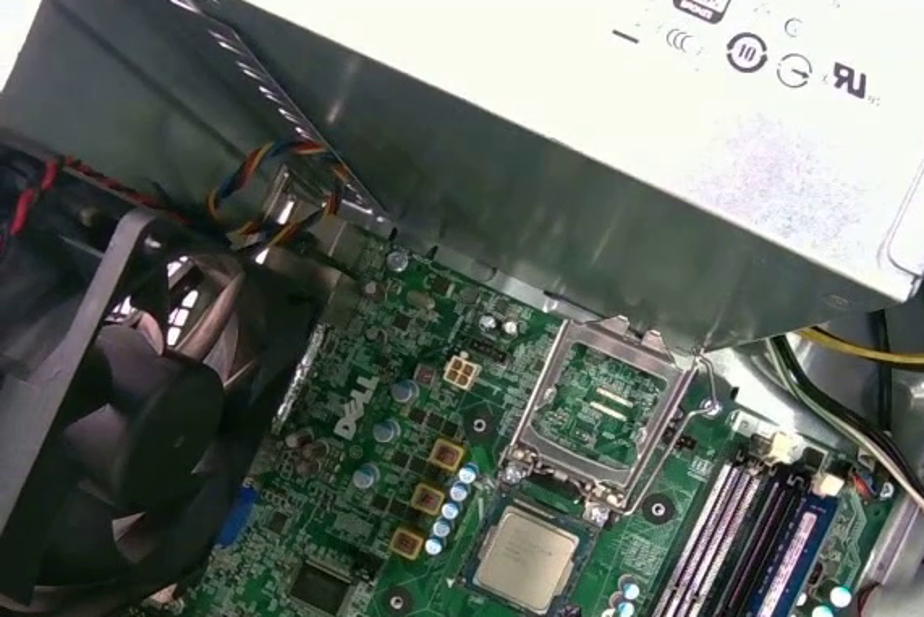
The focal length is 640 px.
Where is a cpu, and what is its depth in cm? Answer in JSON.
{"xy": [526, 556], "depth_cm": 24.0}
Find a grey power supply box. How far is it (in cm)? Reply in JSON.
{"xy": [648, 140], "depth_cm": 10.5}
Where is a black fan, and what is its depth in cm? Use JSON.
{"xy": [115, 431], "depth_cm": 13.5}
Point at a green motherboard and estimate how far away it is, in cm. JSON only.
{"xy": [366, 483], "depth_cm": 23.9}
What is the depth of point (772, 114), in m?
0.104
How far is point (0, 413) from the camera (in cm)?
10.5
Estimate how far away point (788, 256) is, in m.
0.107
